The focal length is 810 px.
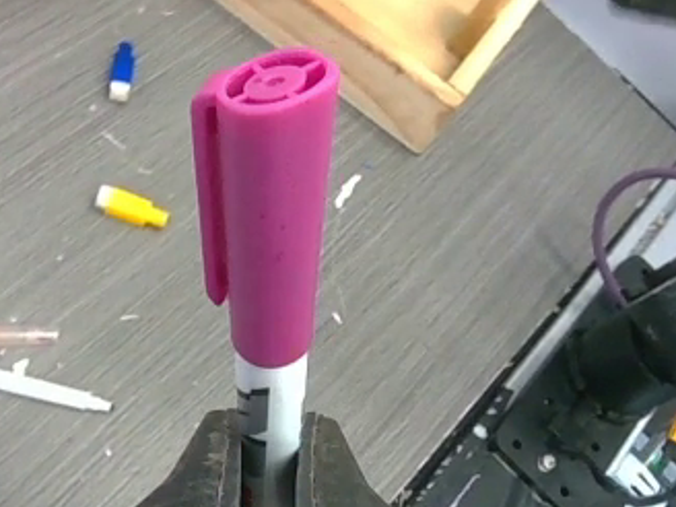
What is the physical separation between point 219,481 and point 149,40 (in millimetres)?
468

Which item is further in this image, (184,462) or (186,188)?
(186,188)

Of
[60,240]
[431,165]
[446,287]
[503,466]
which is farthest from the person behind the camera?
[431,165]

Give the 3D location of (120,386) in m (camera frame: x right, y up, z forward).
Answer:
(-0.116, -0.071, 0.418)

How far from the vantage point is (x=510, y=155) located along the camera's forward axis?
605 mm

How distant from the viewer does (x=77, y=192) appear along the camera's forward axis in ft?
1.511

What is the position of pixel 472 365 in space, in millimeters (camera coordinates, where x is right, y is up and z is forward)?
(84, -71, 510)

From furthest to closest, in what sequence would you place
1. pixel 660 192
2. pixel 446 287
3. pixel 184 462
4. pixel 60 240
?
pixel 660 192 → pixel 446 287 → pixel 60 240 → pixel 184 462

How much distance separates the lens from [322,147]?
8.4 centimetres

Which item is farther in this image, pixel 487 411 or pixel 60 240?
pixel 487 411

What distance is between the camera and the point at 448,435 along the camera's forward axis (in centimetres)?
48.7

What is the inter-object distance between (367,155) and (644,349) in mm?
213

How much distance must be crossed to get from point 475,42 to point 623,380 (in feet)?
0.869

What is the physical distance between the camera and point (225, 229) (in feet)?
0.298

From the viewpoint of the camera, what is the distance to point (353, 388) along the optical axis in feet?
1.543

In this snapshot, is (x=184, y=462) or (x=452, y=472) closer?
(x=184, y=462)

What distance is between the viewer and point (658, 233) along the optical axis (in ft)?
2.029

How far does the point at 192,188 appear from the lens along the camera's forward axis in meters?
0.490

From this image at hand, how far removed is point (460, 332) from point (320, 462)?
1.348 feet

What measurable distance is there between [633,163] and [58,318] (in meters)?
0.453

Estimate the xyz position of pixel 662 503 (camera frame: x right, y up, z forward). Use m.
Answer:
(0.206, -0.159, 0.514)

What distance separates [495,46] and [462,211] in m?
0.111

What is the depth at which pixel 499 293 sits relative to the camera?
21.41 inches
